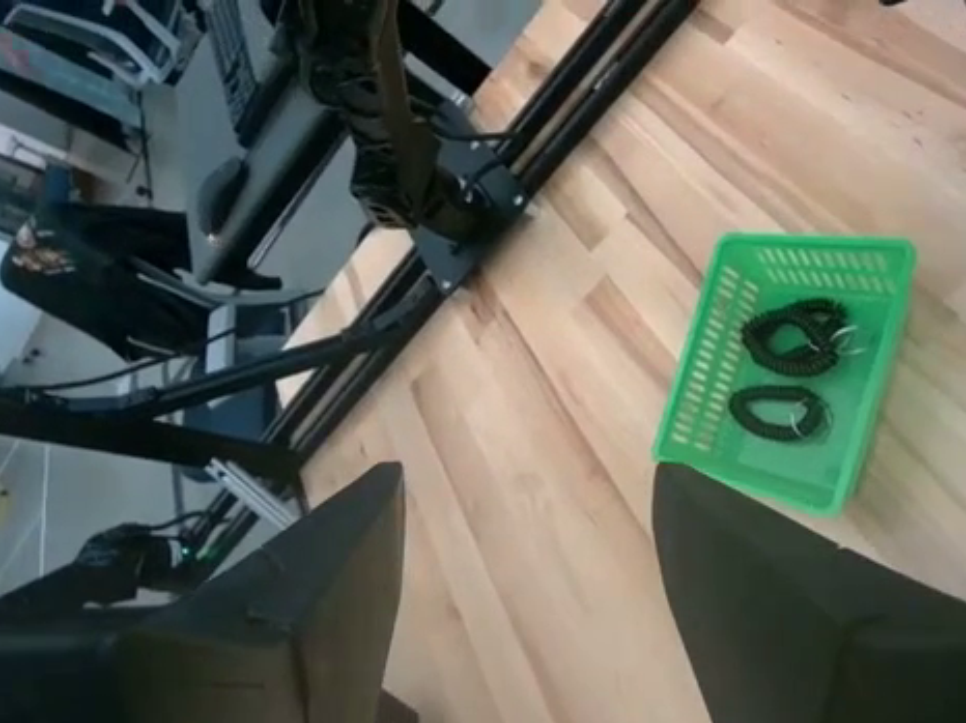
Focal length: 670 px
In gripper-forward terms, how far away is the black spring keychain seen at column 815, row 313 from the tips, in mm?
311 mm.

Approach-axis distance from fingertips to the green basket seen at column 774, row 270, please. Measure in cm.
33 cm.

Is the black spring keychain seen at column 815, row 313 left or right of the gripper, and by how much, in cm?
Right by 21 cm.

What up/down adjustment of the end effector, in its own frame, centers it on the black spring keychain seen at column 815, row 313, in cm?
Down by 5 cm.

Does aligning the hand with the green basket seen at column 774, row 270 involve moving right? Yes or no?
Yes.

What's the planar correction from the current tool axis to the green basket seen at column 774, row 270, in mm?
Right by 183 mm, down by 31 mm.

